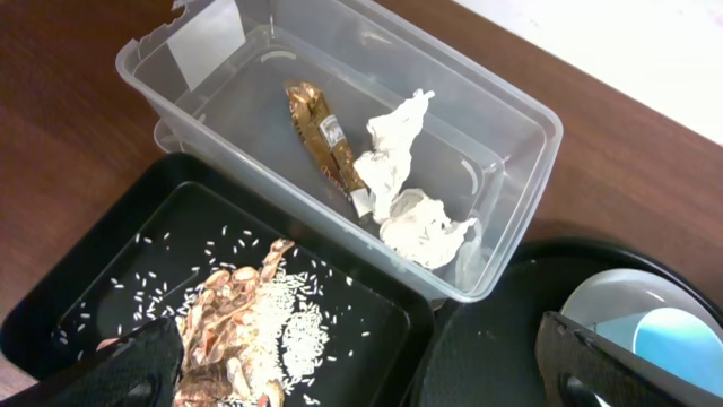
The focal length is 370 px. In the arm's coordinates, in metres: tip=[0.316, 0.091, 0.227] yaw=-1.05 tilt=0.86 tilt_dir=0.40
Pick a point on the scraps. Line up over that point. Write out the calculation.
Scraps: pixel (254, 317)
Going straight down, the gripper lands at: (320, 348)
Gap right in the image ≈ -0.056 m
Gap up in the image ≈ 0.024 m
Image right, in the arm's axes = (cos(yaw), sin(yaw)) = (cos(-1.05), sin(-1.05)) = (0.498, -0.867)
Image up, in the arm's axes = (-sin(yaw), cos(yaw)) = (0.867, 0.498)
Move = gap right × image right + gap up × image up = -0.056 × (0.498, -0.867) + 0.024 × (0.867, 0.498) = (-0.007, 0.061) m
Goal = tip + move = (0.316, 0.091) + (-0.007, 0.061) = (0.309, 0.152) m
Length of the move = √((-0.007)² + 0.061²) = 0.061 m
Lined up before the move (within 0.02 m)? 0.061 ≥ 0.02, so no
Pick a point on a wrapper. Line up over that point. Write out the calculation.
Wrapper: pixel (319, 129)
Going straight down, the gripper lands at: (320, 348)
Gap right in the image ≈ -0.012 m
Gap up in the image ≈ 0.200 m
Image right, in the arm's axes = (cos(yaw), sin(yaw)) = (cos(-1.05), sin(-1.05)) = (0.498, -0.867)
Image up, in the arm's axes = (-sin(yaw), cos(yaw)) = (0.867, 0.498)
Move = gap right × image right + gap up × image up = -0.012 × (0.498, -0.867) + 0.200 × (0.867, 0.498) = (0.167, 0.110) m
Goal = tip + move = (0.316, 0.091) + (0.167, 0.110) = (0.483, 0.201) m
Length of the move = √(0.167² + 0.110²) = 0.200 m
Lined up before the move (within 0.02 m)? 0.200 ≥ 0.02, so no
